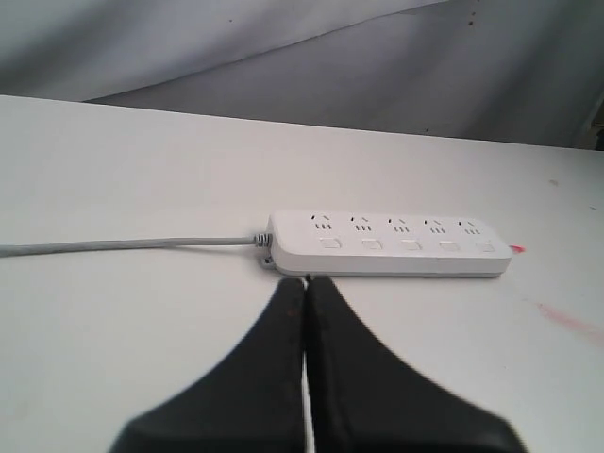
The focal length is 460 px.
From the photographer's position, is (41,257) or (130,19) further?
(130,19)

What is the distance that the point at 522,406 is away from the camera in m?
0.351

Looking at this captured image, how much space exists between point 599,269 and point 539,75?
66.1 cm

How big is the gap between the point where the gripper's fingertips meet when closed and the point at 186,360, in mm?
229

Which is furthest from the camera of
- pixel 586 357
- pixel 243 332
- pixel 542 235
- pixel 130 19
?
pixel 130 19

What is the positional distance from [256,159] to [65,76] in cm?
40.4

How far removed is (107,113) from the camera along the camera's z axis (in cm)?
59.0

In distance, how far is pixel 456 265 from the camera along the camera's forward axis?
450mm

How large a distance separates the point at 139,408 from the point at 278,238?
0.174 meters

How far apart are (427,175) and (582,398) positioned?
13.31 inches

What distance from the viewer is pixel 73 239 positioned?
39.4 cm

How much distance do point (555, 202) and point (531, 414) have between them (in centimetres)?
39.4

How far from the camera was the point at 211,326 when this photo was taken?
0.350 metres

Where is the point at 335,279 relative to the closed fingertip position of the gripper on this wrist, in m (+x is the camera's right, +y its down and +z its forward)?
(0.030, 0.036, 0.302)

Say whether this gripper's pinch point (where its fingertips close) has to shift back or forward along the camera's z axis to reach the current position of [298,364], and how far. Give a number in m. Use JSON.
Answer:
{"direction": "back", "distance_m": 0.044}

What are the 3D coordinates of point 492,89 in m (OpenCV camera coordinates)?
(0.425, -0.258, 1.039)

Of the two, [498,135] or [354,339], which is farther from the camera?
[498,135]

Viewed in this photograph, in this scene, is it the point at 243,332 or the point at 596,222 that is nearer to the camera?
the point at 243,332

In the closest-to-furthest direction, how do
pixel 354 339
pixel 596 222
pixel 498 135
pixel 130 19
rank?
pixel 354 339
pixel 596 222
pixel 130 19
pixel 498 135

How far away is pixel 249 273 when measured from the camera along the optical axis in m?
0.405

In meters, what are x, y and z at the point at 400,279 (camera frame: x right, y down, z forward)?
(0.095, 0.071, 0.441)

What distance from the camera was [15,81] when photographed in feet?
2.418

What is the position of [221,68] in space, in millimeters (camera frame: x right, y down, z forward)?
(-142, -246, 838)

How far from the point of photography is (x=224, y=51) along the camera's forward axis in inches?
32.36

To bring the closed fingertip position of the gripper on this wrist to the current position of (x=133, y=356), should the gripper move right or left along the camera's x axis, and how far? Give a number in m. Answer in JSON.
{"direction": "left", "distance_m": 0.114}

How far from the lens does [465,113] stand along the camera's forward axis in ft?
3.470

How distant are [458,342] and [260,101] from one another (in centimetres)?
63.1
